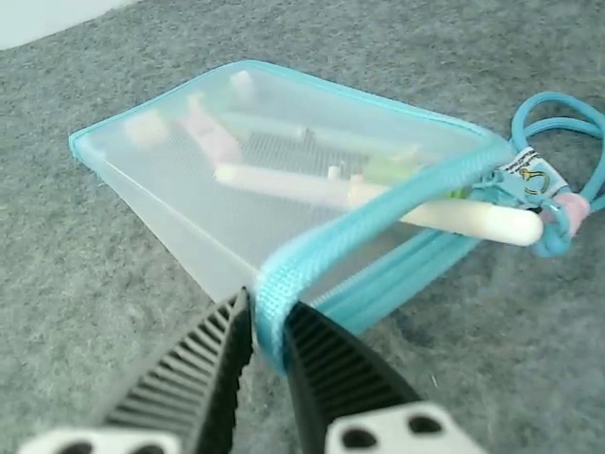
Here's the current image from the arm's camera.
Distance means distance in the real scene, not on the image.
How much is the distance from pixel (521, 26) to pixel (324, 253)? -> 19.1 centimeters
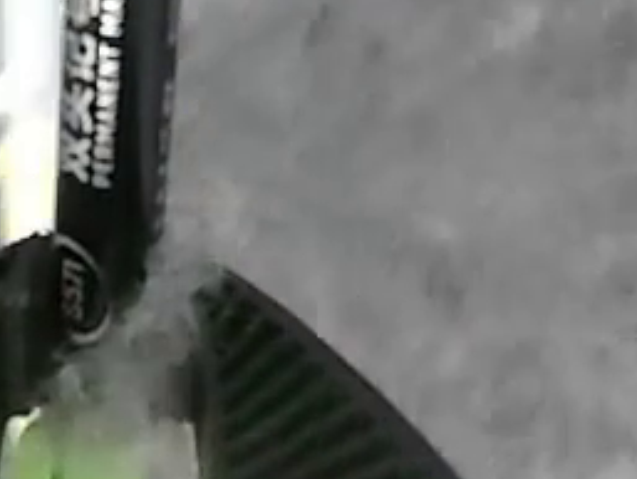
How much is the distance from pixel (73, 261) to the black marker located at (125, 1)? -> 3.1 centimeters
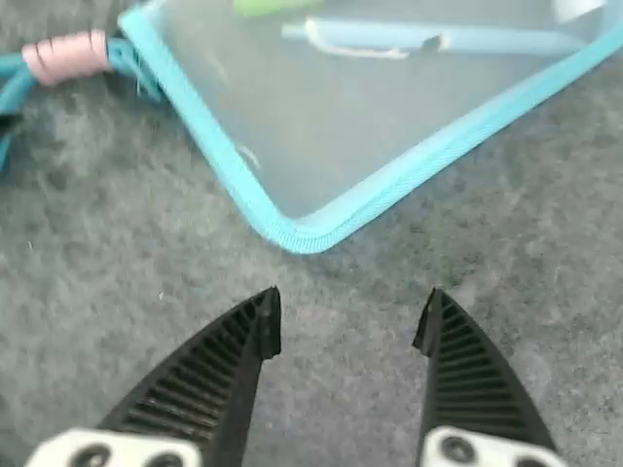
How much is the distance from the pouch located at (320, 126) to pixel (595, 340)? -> 19.1 centimeters
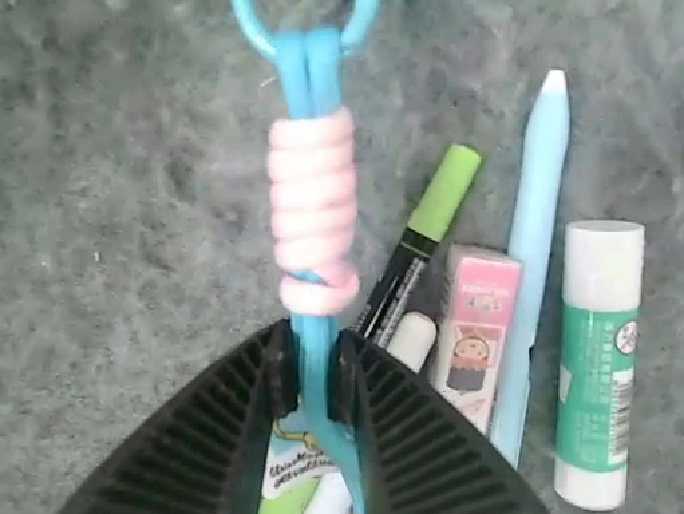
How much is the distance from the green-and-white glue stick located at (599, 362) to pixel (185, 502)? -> 12.0 centimeters
